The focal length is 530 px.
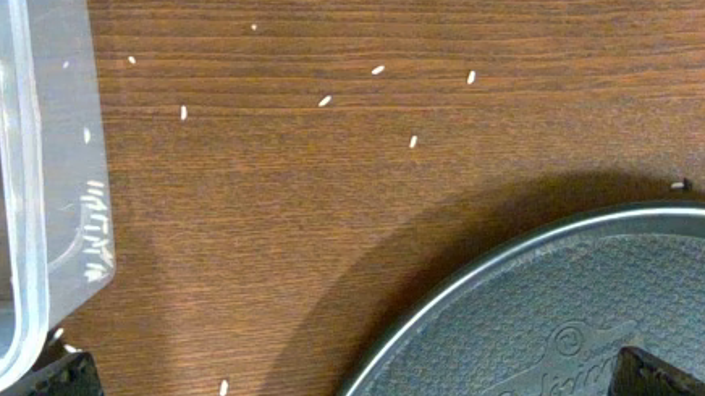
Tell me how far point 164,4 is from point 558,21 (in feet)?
0.594

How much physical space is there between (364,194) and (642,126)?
0.462ft

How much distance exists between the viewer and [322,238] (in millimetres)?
235

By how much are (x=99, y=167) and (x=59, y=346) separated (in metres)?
0.078

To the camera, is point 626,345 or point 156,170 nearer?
point 156,170

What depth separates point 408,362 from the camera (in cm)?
23.5

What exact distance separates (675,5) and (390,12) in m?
0.144

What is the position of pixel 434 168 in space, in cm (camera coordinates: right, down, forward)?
(3.7, -1.3, 24.0)

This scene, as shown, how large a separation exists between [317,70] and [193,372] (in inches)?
5.63

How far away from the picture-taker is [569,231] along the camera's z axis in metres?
0.233

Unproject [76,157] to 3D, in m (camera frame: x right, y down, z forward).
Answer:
(-0.113, -0.017, 0.215)

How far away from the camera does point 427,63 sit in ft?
0.787

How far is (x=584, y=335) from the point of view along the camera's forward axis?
24.6 cm

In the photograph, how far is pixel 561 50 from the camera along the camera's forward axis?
9.75 inches

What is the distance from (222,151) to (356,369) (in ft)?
0.360

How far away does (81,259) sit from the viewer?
218 mm

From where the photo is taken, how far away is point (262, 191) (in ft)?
0.760

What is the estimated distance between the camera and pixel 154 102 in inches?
8.91

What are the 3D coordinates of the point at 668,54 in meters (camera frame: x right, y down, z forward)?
(0.156, -0.071, 0.254)
